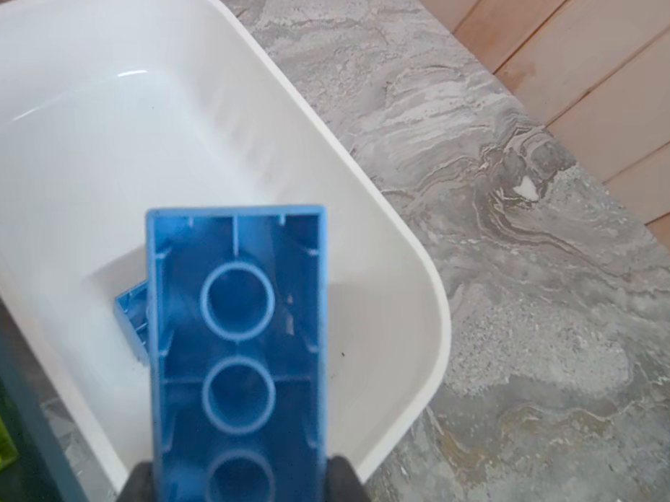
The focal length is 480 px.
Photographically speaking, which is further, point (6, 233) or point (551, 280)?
point (551, 280)

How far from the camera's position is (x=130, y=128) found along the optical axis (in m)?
0.259

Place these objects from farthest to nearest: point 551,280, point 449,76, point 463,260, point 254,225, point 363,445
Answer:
point 449,76
point 551,280
point 463,260
point 363,445
point 254,225

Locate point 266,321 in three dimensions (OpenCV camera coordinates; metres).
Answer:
(-0.013, 0.012, 0.088)

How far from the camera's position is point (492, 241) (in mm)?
359

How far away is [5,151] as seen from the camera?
21.8cm

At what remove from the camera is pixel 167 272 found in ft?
0.299

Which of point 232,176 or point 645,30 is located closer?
point 232,176

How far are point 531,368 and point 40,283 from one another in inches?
11.31

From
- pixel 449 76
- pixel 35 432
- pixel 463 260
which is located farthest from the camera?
pixel 449 76

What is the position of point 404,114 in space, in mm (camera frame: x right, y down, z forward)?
(48, -95, 368)

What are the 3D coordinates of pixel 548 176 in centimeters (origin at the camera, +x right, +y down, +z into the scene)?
(15.8, -5.6, 40.9)

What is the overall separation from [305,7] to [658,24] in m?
0.267

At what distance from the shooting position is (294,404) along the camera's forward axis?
3.76 inches

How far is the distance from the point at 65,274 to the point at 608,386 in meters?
0.336

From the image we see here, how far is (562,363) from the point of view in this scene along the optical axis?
1.138ft

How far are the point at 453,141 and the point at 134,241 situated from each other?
0.246 m

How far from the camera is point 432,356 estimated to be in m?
0.231

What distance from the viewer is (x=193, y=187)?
26.7 cm

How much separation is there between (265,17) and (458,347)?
0.246 metres

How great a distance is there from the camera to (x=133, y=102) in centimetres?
26.4

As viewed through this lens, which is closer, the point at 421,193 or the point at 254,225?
the point at 254,225

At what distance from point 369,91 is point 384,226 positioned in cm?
15.7
